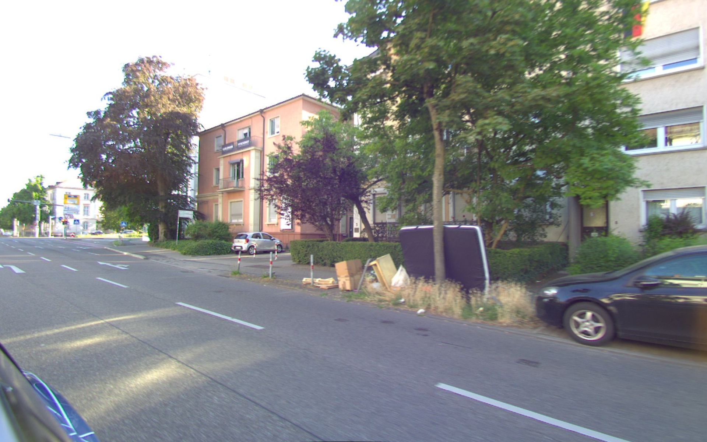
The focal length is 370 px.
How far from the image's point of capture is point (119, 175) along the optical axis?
98.4 feet

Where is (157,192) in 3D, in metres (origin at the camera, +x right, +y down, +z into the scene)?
(-18.18, -2.54, 34.96)

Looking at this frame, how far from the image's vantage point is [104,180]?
29578 mm

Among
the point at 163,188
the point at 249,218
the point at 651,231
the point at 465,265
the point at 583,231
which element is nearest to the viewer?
the point at 465,265

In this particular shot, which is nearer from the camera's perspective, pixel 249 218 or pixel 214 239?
pixel 214 239

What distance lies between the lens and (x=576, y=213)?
15114 mm

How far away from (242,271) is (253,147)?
18.8 meters

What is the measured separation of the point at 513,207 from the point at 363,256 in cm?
535

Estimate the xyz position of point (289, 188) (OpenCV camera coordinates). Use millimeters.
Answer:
(-2325, -1198, 14576)

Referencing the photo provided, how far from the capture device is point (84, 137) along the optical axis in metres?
31.2

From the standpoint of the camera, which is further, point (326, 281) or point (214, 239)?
point (214, 239)

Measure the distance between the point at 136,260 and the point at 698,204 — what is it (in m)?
26.6

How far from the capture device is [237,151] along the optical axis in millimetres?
31814

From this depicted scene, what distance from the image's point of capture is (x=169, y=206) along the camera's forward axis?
111 feet

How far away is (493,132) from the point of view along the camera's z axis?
6.66m

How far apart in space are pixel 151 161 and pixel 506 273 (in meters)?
30.2

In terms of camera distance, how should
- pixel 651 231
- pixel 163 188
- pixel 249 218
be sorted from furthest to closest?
pixel 163 188, pixel 249 218, pixel 651 231

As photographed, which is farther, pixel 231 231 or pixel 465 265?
pixel 231 231

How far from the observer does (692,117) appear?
12.8m

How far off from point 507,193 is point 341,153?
9229 millimetres

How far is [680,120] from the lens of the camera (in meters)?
13.1

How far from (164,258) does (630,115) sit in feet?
76.9

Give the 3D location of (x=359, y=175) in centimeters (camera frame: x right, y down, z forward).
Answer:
(52, -201, 1736)
